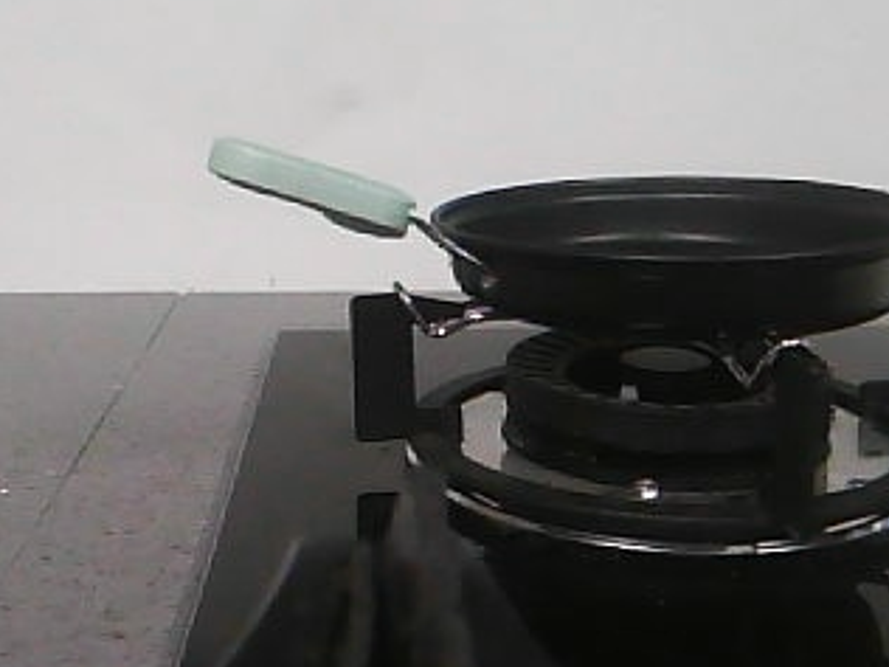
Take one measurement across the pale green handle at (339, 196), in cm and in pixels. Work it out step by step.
Actual size ≈ 6.0 cm
Endpoints: (213, 154), (410, 220)
Size in pixels = sqrt((410 - 213)^2 + (220 - 154)^2) = 208 px
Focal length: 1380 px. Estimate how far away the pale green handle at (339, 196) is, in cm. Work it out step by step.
Distance = focal length * actual size / size in pixels = 1380 * 6.0 / 208 = 39.8 cm
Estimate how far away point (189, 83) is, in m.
0.716
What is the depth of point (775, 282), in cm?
38.2
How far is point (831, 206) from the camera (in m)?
0.503
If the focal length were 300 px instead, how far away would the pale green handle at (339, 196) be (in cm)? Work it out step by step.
Distance = focal length * actual size / size in pixels = 300 * 6.0 / 208 = 8.7 cm
